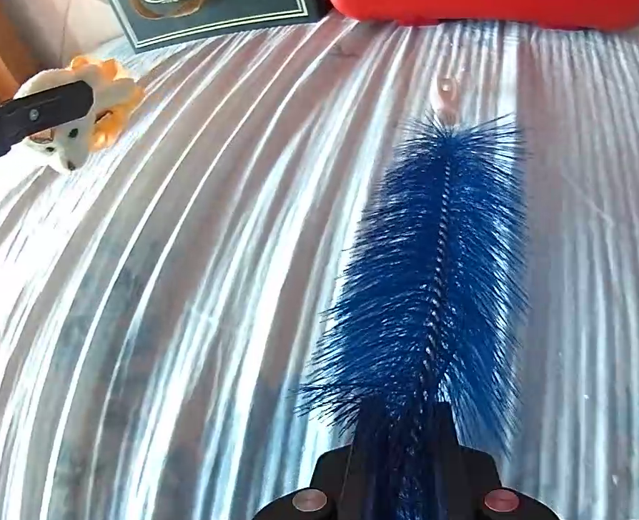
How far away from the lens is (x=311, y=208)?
0.258m

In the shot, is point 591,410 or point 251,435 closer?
point 591,410

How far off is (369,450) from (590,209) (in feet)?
0.635

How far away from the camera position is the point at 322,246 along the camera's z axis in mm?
241

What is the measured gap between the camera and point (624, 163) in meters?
0.218

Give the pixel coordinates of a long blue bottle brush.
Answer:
(436, 270)

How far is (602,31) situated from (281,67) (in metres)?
0.295

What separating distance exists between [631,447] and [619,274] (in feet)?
0.289

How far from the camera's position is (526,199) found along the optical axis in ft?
0.730

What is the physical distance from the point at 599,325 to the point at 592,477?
72 millimetres

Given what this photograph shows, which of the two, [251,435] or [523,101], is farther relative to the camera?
[523,101]

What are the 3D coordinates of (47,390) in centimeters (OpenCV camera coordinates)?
(-18.5, 7.8, 24.3)

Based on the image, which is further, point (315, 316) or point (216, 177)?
point (216, 177)

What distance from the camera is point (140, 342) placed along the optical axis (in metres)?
0.241

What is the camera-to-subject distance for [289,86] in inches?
13.52

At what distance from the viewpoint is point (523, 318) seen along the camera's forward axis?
186 mm

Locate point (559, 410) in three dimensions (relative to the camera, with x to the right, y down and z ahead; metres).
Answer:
(0.100, 0.063, 0.158)

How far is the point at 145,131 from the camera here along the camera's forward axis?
0.373m
